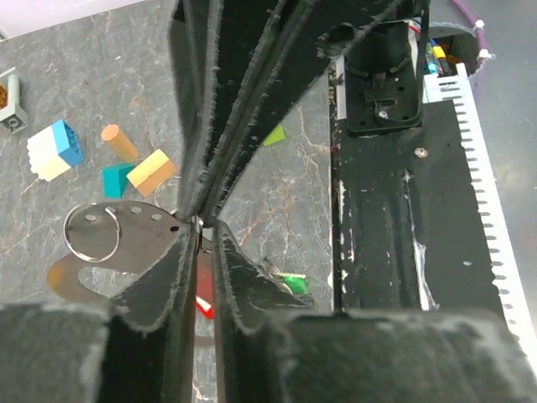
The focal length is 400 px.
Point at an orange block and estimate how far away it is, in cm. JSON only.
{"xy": [154, 170], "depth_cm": 45.5}
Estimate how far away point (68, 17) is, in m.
0.827
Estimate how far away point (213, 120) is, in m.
0.119
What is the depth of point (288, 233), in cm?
38.3
